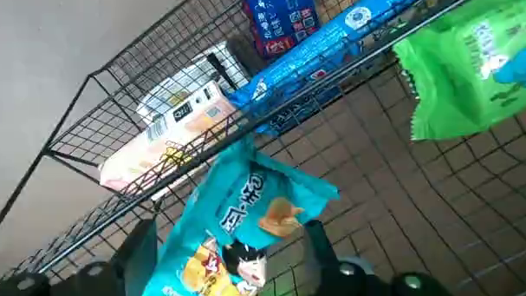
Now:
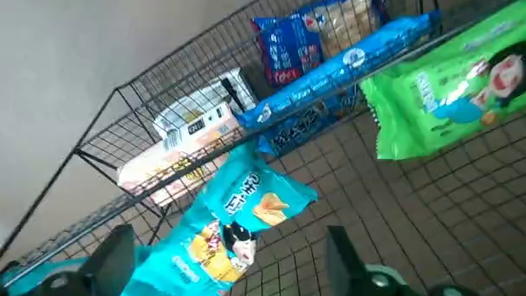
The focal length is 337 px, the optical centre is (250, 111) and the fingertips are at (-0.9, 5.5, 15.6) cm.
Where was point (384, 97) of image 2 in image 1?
[422, 60]
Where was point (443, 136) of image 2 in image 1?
[504, 107]
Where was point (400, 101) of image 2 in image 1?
[449, 64]
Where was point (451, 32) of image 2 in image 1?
out of view
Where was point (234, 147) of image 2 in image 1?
[229, 143]
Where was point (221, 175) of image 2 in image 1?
[212, 181]
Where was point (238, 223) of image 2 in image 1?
[241, 240]
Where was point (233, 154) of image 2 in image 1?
[228, 152]
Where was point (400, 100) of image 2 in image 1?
[449, 62]
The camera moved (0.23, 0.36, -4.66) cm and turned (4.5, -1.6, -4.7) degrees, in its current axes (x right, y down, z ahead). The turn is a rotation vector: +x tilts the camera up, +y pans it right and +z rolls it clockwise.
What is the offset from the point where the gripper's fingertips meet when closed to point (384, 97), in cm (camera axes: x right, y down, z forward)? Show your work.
Same point in image 1: (422, 60)
Lens distortion: small
With the camera's turn undone = (422, 60) rotated by (-4.5, 1.6, 4.7) degrees = (435, 101)
Disparity in x = 435 - 384 = 51 px
Pixels from centre = 435 - 250 = 185 px
Depth = (focal length · move right - pixels from centre · move ahead) / disparity = (337 · 0.23 - 185 · (-4.66)) / 51 = (77.51 - (-862.1)) / 51 = 939.61 / 51 = 18.4 cm
Right of the camera = (x - centre x) · depth / focal length = (384 - 250) · 18.4 / 337 = 7.3 cm
Down from the camera = (y - centre y) · depth / focal length = (97 - 111) · 18.4 / 337 = -0.8 cm
Offset = (right, down, depth) - fingertips = (7.3, -0.8, 18.4) - (-0.9, 5.5, 15.6) = (8.2, -6.3, 2.8) cm
Between the fingers? no
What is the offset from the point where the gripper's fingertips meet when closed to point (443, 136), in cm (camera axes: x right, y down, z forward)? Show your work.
Same point in image 1: (504, 107)
Lens distortion: small
With the camera's turn undone = (504, 107) rotated by (-4.5, 1.6, 4.7) degrees = (519, 155)
Disparity in x = 519 - 443 = 76 px
Pixels from centre = 519 - 250 = 269 px
Depth = (focal length · move right - pixels from centre · move ahead) / disparity = (337 · 0.23 - 269 · (-4.66)) / 76 = (77.51 - (-1253.54)) / 76 = 1331.05 / 76 = 17.5 cm
Right of the camera = (x - centre x) · depth / focal length = (443 - 250) · 17.5 / 337 = 10.0 cm
Down from the camera = (y - centre y) · depth / focal length = (136 - 111) · 17.5 / 337 = 1.3 cm
Offset = (right, down, depth) - fingertips = (10.0, 1.3, 17.5) - (-0.9, 5.5, 15.6) = (10.9, -4.2, 1.9) cm
Between the fingers? no
